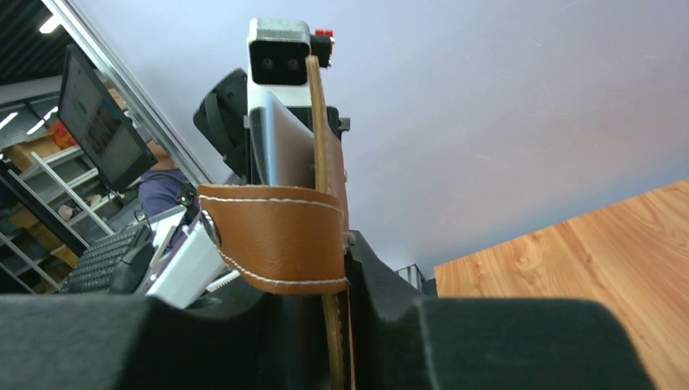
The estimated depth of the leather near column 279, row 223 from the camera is 8.1 centimetres.
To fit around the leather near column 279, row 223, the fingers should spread 3.0 centimetres.
